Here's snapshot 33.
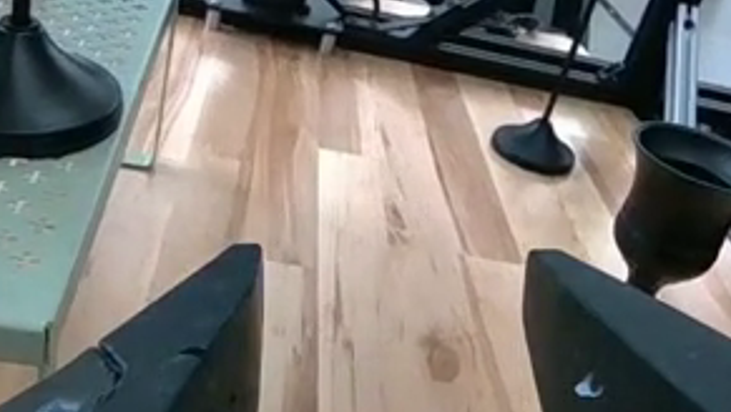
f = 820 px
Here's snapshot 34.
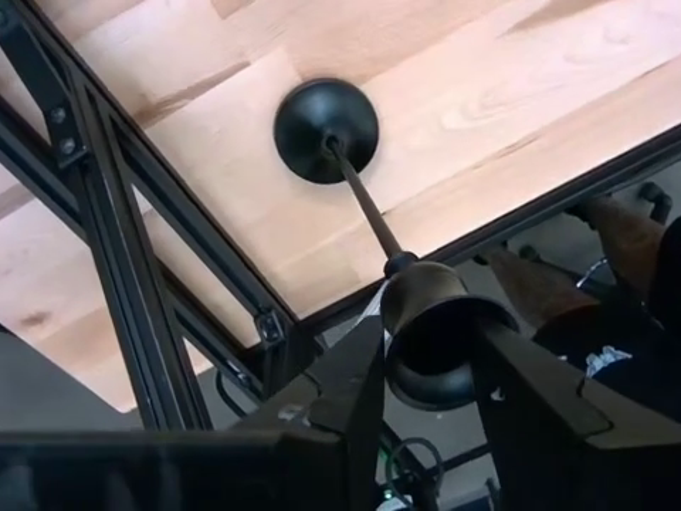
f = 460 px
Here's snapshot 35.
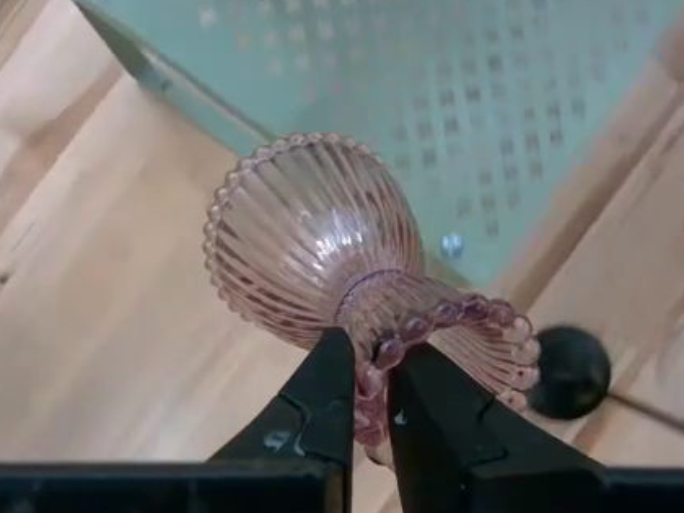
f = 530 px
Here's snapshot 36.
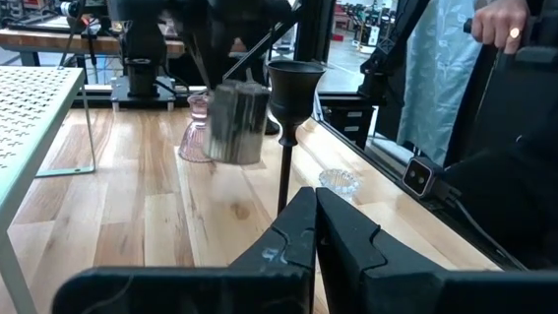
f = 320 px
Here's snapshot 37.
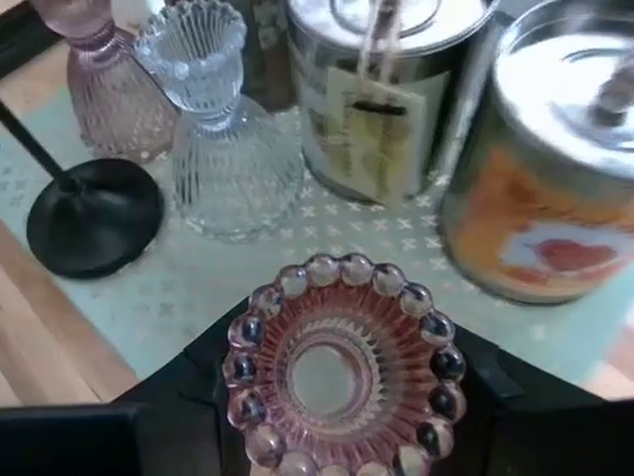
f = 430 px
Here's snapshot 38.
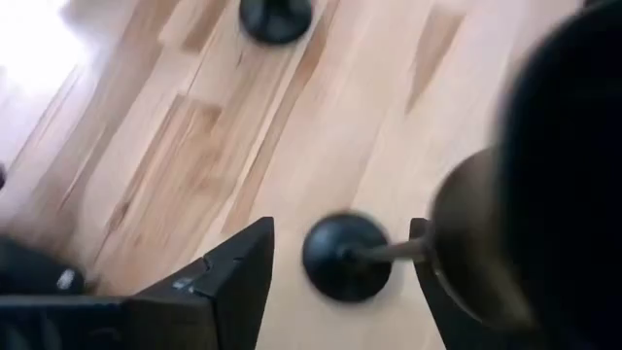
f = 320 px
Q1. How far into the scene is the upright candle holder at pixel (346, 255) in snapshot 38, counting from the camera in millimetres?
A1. 247 mm

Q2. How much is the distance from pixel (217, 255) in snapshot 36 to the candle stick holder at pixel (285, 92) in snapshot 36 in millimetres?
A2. 223 mm

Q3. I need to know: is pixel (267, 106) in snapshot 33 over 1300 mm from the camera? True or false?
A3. false

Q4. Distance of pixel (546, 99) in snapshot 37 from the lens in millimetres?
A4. 124 mm

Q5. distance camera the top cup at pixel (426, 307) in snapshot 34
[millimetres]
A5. 94 mm

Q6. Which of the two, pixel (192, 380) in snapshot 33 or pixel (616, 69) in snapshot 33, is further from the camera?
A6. pixel (616, 69) in snapshot 33

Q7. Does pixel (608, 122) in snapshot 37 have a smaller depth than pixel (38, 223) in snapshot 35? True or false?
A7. true

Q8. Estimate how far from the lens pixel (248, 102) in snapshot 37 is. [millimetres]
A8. 185 mm

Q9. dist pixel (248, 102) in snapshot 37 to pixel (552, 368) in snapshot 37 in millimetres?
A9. 164 mm

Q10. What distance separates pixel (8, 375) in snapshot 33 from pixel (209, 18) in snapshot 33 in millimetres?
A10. 464 mm

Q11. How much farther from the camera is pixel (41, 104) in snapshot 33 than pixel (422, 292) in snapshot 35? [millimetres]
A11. 142 mm

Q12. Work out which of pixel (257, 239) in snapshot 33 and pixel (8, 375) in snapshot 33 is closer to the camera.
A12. pixel (8, 375) in snapshot 33

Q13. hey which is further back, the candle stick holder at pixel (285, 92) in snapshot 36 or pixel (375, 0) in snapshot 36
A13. pixel (375, 0) in snapshot 36

